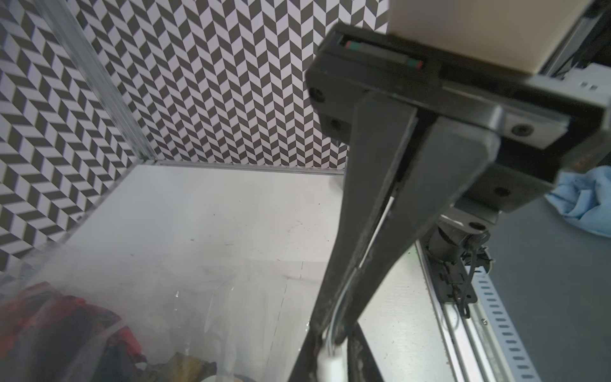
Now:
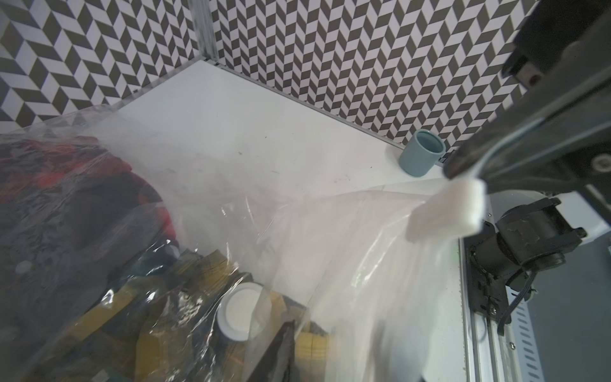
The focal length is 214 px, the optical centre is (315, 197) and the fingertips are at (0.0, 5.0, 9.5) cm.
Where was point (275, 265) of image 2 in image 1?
[233, 344]
